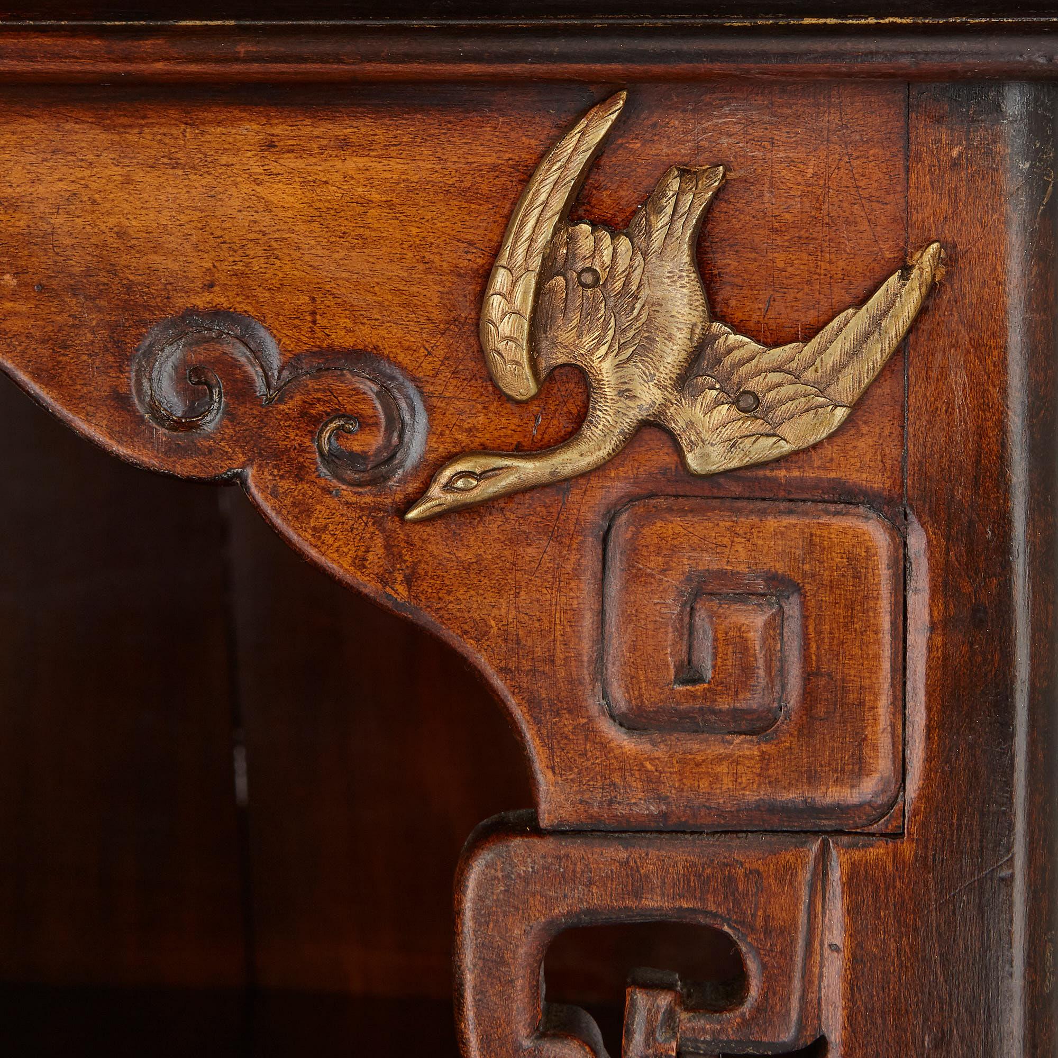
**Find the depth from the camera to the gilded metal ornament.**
Estimated at 22.8 centimeters.

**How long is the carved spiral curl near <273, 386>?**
around 4.2 centimeters

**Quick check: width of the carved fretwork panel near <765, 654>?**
Best guess: 4.4 centimeters.

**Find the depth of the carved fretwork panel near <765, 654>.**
Depth: 23.3 centimeters.

